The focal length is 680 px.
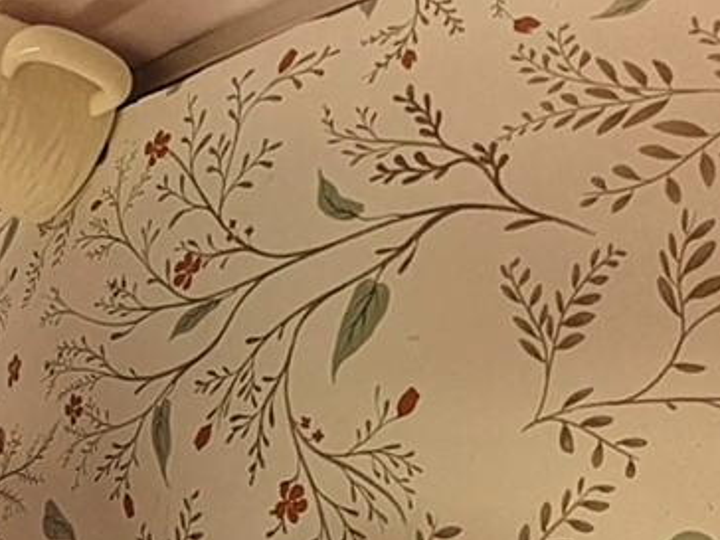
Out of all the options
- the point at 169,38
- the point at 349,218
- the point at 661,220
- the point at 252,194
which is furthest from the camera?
the point at 169,38

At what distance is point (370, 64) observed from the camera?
0.781ft

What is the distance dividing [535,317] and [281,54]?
0.16 metres

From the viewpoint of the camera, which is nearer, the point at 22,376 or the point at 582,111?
the point at 582,111

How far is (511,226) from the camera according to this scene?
18.5 centimetres

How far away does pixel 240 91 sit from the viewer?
27.8 centimetres

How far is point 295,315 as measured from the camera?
0.22 meters

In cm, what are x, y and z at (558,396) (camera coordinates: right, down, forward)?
(5.0, 3.1, 16.2)

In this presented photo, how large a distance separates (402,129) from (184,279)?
10.5 cm

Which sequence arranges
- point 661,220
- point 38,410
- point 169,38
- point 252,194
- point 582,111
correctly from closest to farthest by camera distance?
point 661,220 < point 582,111 < point 252,194 < point 38,410 < point 169,38

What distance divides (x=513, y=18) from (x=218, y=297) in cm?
14.3

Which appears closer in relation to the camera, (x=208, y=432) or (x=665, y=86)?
(x=665, y=86)

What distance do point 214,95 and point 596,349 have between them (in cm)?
20.2

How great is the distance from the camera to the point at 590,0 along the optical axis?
0.632ft

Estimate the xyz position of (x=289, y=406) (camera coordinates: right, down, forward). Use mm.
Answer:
(-22, 43, 211)

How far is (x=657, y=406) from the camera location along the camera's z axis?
147 millimetres

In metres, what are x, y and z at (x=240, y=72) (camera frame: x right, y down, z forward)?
(-0.052, -0.087, 0.284)

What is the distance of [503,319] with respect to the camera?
0.18 meters

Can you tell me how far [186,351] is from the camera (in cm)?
24.8

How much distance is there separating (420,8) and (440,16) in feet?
0.03

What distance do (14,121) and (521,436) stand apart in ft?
0.88

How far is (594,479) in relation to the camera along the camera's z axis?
0.493 feet

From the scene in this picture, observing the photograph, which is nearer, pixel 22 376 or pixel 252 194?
pixel 252 194
